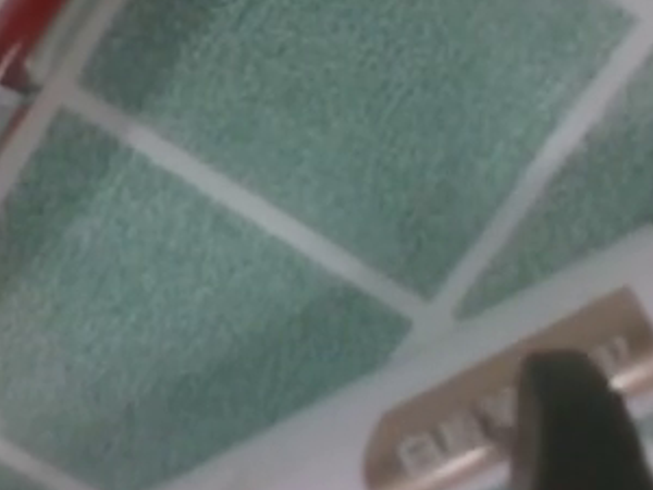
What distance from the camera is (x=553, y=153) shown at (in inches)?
5.65

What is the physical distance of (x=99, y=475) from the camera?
15.4cm

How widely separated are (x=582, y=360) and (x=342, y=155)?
4.1 cm

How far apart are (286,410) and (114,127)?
1.50 inches

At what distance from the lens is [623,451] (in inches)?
3.64

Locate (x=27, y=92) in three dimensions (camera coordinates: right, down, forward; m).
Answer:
(-0.030, -0.015, 0.128)

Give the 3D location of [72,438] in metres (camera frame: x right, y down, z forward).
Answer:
(-0.029, 0.023, 0.153)

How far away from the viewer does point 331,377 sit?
0.151m

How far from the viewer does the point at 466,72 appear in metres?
0.141

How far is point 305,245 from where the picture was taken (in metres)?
0.146

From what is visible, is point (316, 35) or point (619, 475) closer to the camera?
point (619, 475)

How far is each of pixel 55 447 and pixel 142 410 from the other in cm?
1.1

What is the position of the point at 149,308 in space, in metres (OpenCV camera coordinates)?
(-0.020, 0.007, 0.148)

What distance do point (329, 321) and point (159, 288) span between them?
0.019 metres

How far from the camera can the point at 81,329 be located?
0.148 m

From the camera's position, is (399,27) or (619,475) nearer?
(619,475)

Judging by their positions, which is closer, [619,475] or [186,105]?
[619,475]

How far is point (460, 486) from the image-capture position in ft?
0.459

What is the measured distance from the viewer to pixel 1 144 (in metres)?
0.130

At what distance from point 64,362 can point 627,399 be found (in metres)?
0.071

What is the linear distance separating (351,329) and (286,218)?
15 millimetres
